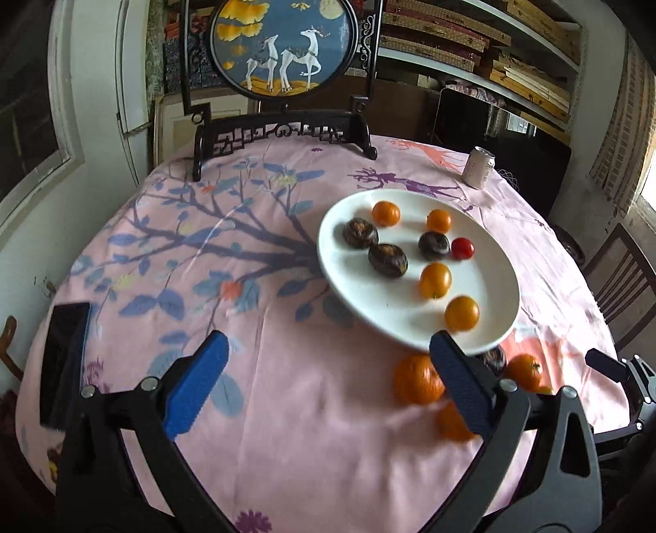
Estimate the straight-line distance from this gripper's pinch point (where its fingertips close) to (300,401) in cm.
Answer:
9.2

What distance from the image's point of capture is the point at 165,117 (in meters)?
0.999

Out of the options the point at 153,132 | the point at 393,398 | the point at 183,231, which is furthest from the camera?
the point at 153,132

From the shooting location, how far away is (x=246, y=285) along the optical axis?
0.251 m

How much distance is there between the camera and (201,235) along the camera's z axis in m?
0.300

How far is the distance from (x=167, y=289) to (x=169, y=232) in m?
0.109

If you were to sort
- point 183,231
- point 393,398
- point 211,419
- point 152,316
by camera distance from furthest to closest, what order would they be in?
1. point 183,231
2. point 152,316
3. point 393,398
4. point 211,419

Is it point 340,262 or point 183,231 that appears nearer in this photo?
point 340,262

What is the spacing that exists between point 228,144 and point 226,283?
0.349 metres

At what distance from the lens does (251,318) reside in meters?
0.224

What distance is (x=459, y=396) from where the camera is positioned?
0.249 feet

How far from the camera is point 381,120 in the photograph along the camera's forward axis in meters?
1.065

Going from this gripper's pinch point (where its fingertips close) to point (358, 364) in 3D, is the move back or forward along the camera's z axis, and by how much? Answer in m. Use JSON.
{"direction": "forward", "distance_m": 0.072}

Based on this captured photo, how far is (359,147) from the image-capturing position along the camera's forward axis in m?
0.563

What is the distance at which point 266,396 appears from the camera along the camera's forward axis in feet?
0.575

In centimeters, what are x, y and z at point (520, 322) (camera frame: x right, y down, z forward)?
(24.3, 7.9, 24.2)

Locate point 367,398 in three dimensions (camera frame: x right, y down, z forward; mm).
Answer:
(32, 113, 182)

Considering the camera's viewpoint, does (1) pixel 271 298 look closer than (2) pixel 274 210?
Yes

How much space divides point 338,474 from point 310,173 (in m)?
0.428

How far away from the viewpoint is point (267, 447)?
14.5 cm

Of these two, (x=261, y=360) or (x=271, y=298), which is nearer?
(x=261, y=360)

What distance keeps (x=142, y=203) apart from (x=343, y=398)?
16.25 inches

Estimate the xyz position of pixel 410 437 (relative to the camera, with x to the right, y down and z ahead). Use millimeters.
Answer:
(66, 143, 158)

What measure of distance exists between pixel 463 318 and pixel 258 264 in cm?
22.2

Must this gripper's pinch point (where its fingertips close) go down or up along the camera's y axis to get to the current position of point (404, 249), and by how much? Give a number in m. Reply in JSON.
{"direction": "up", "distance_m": 0.049}

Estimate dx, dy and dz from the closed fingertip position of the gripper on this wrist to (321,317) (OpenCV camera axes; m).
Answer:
(-0.006, 0.019, 0.104)

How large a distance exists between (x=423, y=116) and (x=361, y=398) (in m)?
1.252
